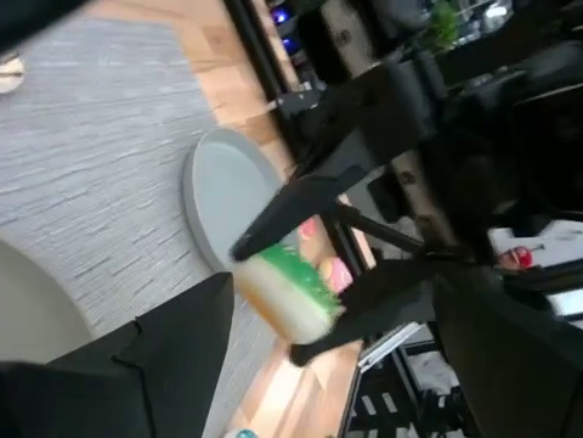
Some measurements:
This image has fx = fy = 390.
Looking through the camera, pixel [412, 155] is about 0.156 meters away.
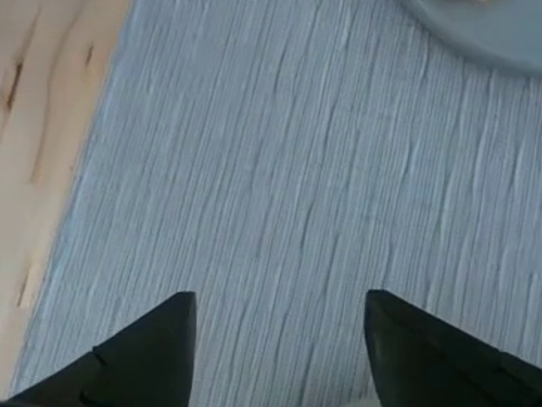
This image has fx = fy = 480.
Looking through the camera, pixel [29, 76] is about 0.259 meters away.
